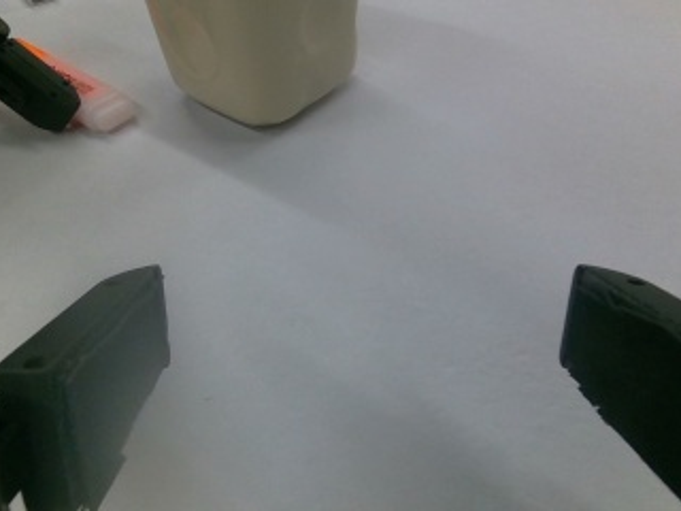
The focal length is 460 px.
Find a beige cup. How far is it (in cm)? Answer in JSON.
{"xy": [258, 54], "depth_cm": 19.4}
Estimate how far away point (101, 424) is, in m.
0.068
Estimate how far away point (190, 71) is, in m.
0.223
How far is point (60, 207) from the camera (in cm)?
20.2
